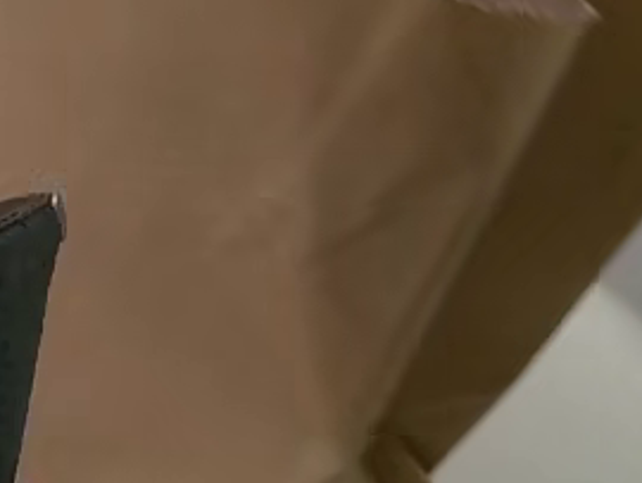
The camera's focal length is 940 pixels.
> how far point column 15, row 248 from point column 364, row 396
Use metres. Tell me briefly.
distance from point column 15, row 248 to point column 364, row 396 is roughly 0.064 metres
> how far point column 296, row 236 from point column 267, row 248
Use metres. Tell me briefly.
distance from point column 296, row 236 to point column 267, row 248 is roughly 0.006 metres
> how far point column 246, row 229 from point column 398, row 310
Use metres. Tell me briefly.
distance from point column 246, row 229 to point column 398, row 310 is roughly 0.024 metres
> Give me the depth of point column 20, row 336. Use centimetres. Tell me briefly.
From the lens, point column 20, row 336 is about 8.7 centimetres away.
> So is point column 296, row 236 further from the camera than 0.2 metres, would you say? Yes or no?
no
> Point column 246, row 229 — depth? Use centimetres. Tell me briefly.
Along the camera's viewing axis, point column 246, row 229 is 13.3 centimetres out.
